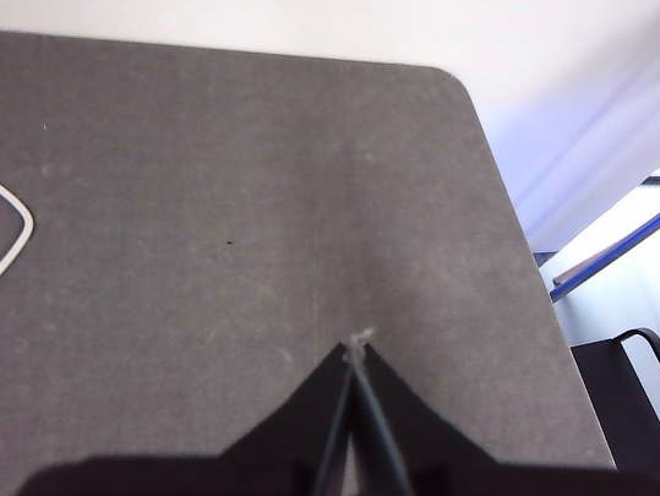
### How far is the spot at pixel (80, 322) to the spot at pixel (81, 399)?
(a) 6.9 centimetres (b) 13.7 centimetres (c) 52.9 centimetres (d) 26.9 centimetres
(a)

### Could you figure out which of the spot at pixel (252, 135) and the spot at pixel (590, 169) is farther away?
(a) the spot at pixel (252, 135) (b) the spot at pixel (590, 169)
(b)

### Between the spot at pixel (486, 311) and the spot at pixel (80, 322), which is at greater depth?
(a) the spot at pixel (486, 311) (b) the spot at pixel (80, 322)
(a)

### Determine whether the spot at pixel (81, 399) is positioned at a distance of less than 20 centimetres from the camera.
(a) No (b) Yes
(a)

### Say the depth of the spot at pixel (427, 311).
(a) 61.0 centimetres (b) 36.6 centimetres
(a)

